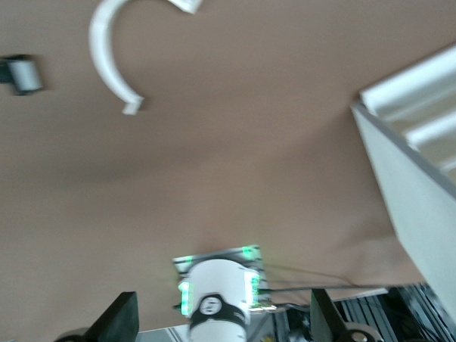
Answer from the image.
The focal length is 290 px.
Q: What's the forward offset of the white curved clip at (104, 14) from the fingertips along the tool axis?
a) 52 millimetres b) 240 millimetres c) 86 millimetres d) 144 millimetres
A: b) 240 millimetres
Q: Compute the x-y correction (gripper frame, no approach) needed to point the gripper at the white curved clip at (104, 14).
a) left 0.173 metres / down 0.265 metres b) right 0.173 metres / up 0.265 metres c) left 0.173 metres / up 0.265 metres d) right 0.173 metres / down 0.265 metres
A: c) left 0.173 metres / up 0.265 metres
